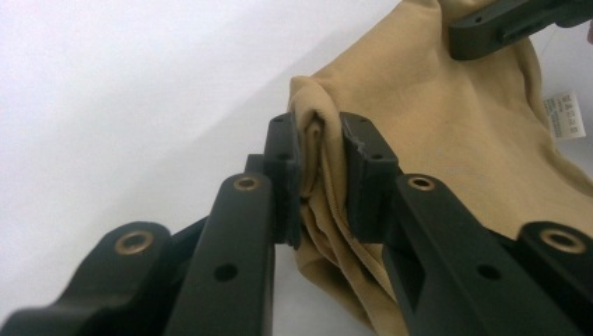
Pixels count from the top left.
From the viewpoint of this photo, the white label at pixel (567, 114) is 20.7 cm away.
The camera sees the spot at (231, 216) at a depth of 6.6 cm.
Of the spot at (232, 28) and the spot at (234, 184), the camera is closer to the spot at (234, 184).
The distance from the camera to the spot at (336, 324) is 13.6 cm.
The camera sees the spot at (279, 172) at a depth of 8.4 cm.
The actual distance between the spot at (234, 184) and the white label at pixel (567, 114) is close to 24.3 cm.
